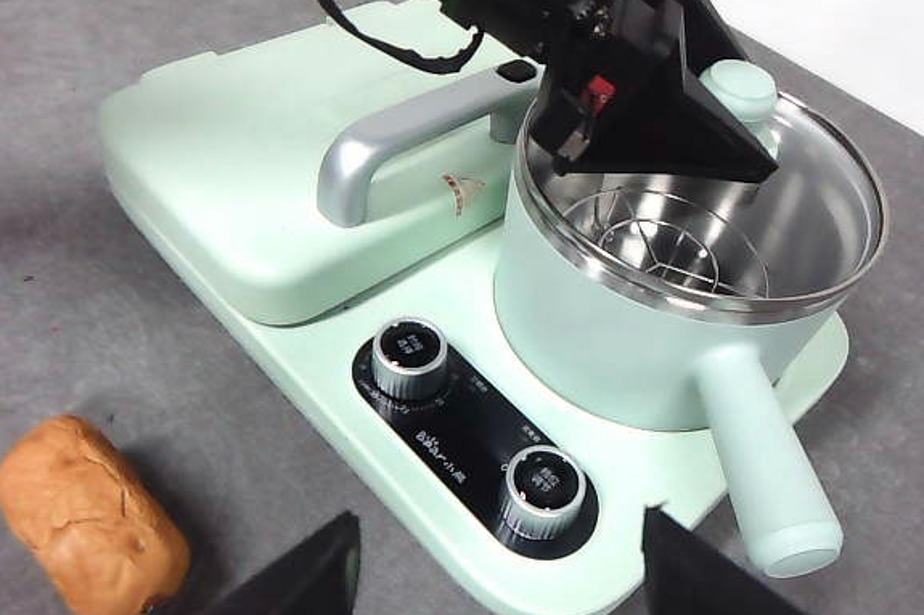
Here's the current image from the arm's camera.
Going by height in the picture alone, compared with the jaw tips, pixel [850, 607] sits lower.
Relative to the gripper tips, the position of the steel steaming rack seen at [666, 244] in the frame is higher.
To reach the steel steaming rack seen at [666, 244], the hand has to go right.
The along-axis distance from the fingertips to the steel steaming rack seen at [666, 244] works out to 26.4 cm.
